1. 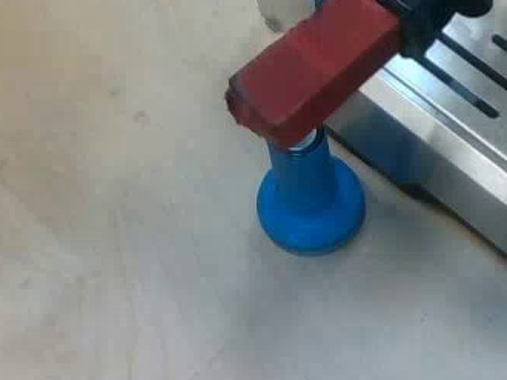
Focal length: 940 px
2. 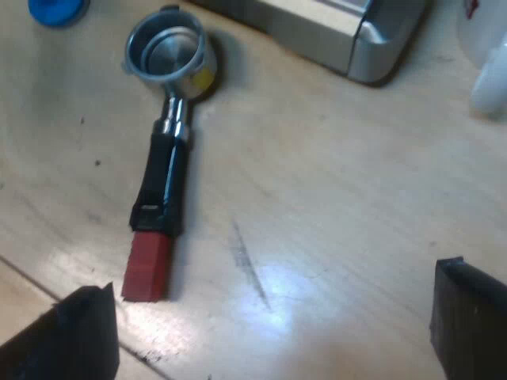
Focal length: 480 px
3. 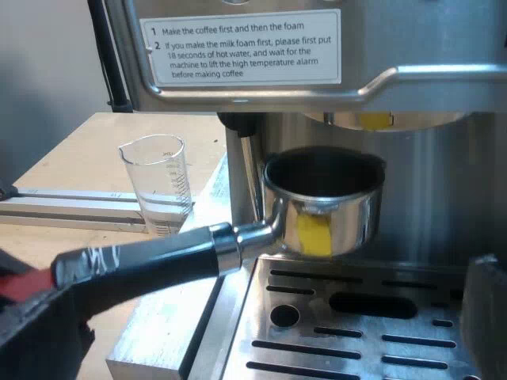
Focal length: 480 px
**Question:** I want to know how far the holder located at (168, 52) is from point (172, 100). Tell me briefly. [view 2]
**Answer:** ~4.0 cm

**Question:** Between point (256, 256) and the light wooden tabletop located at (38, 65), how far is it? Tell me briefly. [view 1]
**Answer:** It's about 16.8 cm.

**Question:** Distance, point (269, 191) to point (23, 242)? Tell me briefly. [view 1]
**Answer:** Straight line: 12.2 cm.

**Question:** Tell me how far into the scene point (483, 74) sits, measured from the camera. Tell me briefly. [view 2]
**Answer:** Its depth is about 27.2 cm.

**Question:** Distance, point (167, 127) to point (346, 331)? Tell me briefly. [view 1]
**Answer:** roughly 14.6 cm

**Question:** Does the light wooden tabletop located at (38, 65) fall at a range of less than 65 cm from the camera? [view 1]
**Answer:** Yes

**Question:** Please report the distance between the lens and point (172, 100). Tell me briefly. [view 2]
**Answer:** Depth: 35.3 cm.

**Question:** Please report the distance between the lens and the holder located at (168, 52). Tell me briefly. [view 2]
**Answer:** 36.2 cm from the camera.

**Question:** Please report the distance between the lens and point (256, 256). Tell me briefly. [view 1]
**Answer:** 44.4 cm from the camera.

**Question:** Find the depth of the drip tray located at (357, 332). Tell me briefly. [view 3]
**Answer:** Depth: 30.4 cm.

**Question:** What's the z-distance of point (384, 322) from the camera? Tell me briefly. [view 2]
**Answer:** Estimated at 31.0 cm.

